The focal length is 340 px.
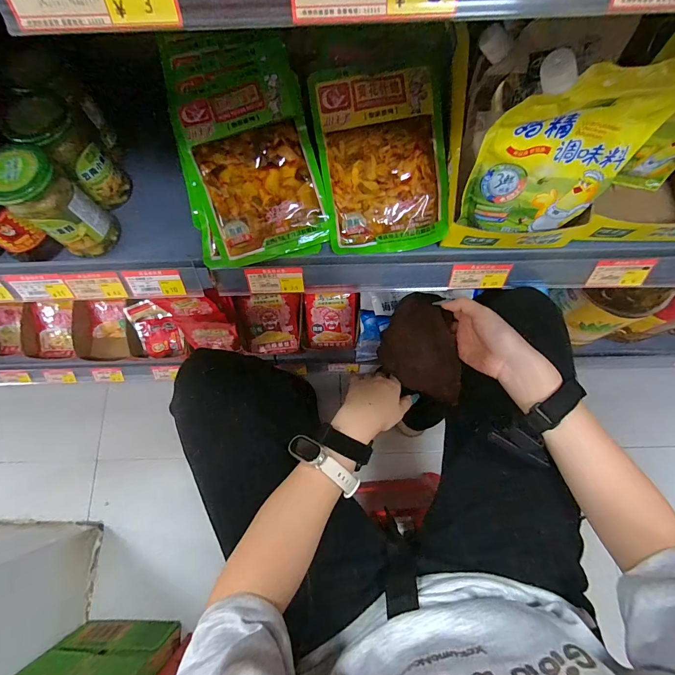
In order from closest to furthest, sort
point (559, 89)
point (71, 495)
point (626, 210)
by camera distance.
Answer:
point (559, 89), point (626, 210), point (71, 495)

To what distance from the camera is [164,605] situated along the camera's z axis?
74.2 cm

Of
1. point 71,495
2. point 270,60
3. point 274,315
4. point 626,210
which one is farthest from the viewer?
point 71,495

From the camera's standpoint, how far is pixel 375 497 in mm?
754

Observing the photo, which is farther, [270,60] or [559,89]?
[270,60]

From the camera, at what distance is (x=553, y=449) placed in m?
0.340

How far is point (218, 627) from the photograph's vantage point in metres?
0.277

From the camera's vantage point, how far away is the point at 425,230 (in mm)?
390

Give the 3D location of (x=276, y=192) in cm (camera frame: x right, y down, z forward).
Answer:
(-6.8, -16.3, 37.7)

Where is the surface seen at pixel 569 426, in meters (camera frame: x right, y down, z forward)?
(0.224, 0.086, 0.326)

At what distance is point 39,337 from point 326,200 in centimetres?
75.7

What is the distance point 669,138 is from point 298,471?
0.511 m

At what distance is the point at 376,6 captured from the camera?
14.2 centimetres

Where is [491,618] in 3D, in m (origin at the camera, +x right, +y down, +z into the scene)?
(0.132, 0.239, 0.289)

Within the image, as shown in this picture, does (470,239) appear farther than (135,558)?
No

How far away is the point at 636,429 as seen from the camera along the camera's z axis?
1.030m

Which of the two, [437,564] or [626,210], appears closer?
[437,564]

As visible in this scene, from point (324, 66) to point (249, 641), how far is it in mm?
540

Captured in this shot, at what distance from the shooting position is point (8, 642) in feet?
1.956

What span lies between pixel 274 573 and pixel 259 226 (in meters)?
0.356

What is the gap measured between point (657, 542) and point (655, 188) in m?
0.382

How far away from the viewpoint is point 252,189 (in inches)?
14.78

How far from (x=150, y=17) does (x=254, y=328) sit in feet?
1.917
